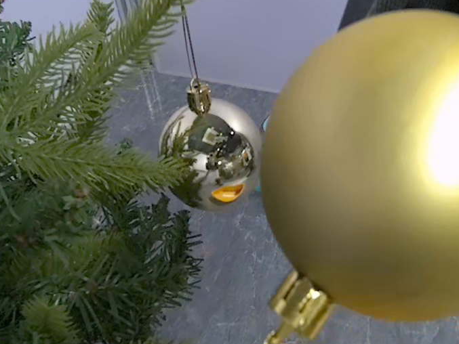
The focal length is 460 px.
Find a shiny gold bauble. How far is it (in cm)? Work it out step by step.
Location: (214, 137)
Edges: (201, 113), (230, 204)
Apparent size = √((230 − 201)² + (204 − 113)²) = 96 px
True size ≈ 4.8 cm
Depth = focal length × true size ÷ apparent size = 460 × 4.8 ÷ 96 = 23.0 cm
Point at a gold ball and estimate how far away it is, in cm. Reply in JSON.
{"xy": [409, 115], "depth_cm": 6.9}
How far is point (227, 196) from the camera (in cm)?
25.2
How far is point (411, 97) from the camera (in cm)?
7.0
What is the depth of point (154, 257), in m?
0.27
